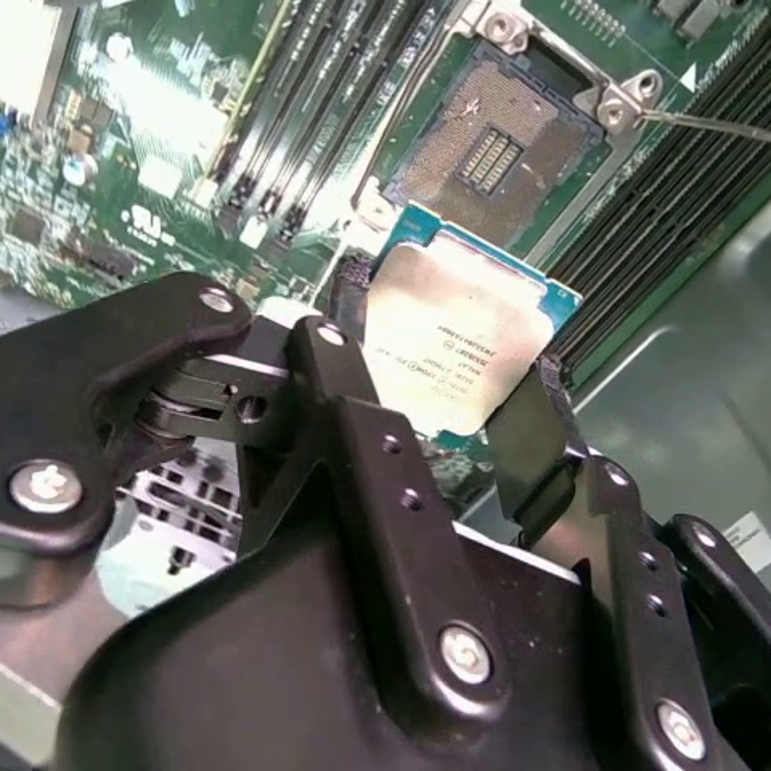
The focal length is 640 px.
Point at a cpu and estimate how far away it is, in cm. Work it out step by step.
Pixel: (463, 341)
Edges: (370, 289), (521, 375)
Size in the image = √((521 − 370)² + (375 − 289)²) = 174 px
True size ≈ 4.2 cm
Distance from the camera = focal length × true size ÷ size in the image = 640 × 4.2 ÷ 174 = 15.4 cm
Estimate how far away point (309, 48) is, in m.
0.20
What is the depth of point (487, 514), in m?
0.29
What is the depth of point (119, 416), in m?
0.09
